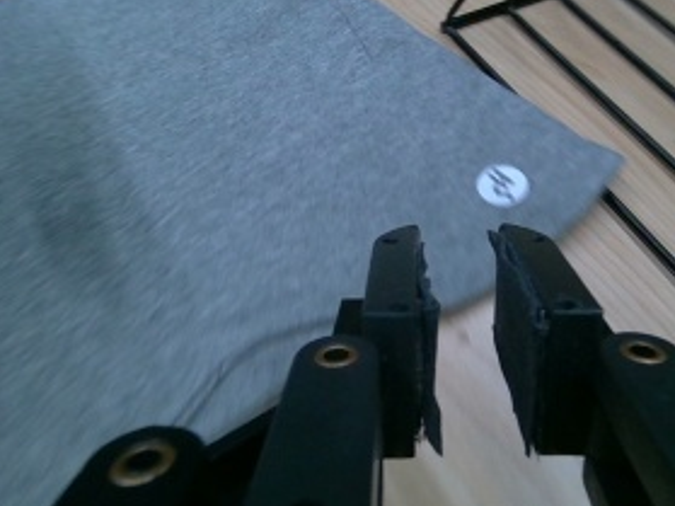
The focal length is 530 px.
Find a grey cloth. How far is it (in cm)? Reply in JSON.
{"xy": [187, 122], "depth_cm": 19.8}
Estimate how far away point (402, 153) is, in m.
0.197
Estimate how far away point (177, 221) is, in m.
0.175
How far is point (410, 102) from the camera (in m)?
0.211
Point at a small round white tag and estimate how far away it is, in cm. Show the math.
Location: (504, 185)
Endpoints: (477, 186), (528, 186)
Size in pixels = 528 - 477 = 51 px
True size ~ 1.9 cm
Depth = focal length * true size / size in pixels = 530 * 1.9 / 51 = 19.7 cm
